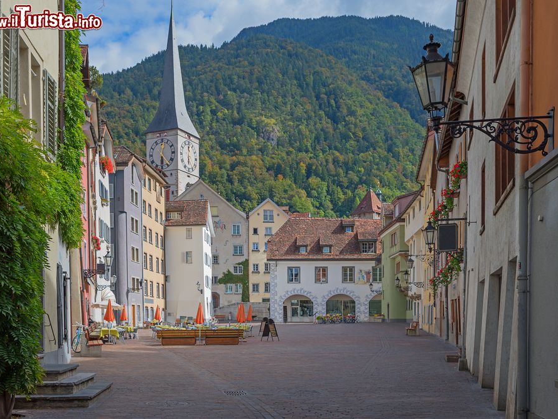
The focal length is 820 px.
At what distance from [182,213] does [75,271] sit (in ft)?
177

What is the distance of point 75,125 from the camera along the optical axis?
18.9 metres

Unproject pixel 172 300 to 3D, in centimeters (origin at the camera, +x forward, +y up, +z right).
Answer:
(7516, -831, -968)

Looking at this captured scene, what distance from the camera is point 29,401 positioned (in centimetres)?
1233

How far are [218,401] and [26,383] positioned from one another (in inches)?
149

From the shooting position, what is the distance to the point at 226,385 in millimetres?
16120

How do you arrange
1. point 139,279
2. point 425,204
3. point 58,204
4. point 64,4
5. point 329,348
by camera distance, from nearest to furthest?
point 58,204, point 64,4, point 329,348, point 425,204, point 139,279

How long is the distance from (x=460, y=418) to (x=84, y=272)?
21.7 metres

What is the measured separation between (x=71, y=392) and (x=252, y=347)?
18056 millimetres

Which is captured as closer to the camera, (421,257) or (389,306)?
(421,257)

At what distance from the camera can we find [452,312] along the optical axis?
32.6 metres

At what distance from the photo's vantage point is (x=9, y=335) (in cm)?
1028

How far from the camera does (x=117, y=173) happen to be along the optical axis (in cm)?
5648

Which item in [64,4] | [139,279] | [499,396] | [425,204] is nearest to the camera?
[499,396]

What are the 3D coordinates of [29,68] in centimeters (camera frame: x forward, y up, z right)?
(1420, 242, -429)

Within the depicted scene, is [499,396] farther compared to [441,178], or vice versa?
[441,178]

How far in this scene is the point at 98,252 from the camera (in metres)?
43.0

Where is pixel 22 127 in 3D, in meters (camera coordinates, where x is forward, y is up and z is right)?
(10.14, 1.01, -3.16)

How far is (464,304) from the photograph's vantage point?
67.1 feet

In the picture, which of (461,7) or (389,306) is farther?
(389,306)

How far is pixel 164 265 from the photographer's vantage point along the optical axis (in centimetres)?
7442

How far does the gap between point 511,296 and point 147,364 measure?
1300 centimetres

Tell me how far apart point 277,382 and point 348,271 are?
6137 centimetres
